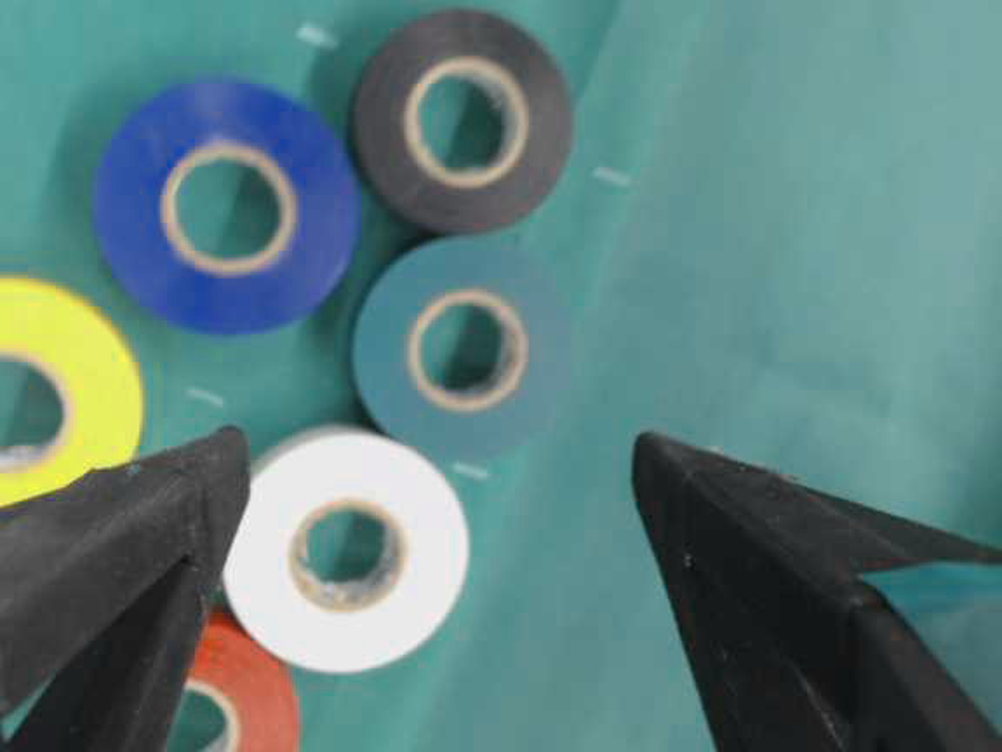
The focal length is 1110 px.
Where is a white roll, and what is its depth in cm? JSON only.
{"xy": [348, 547], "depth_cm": 37.1}
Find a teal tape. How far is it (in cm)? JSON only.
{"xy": [461, 350], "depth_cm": 36.7}
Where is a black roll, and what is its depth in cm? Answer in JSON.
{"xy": [461, 119], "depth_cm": 35.5}
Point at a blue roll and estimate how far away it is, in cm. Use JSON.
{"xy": [223, 202], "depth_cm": 34.4}
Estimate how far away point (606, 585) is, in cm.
40.4
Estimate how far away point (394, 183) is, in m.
0.336
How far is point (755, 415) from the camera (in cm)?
40.6
